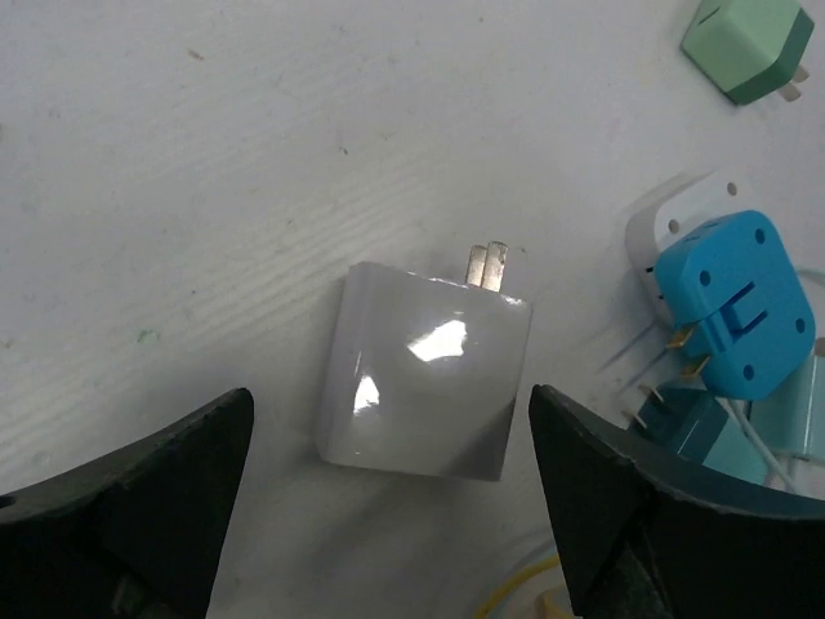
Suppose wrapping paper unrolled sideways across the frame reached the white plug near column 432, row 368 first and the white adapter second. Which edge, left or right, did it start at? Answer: Left.
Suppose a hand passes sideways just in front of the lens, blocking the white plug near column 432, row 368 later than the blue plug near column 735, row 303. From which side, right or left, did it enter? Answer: Right.
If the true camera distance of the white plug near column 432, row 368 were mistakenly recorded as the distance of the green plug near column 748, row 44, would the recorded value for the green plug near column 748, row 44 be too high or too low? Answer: Too low.
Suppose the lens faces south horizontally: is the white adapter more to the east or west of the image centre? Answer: West.
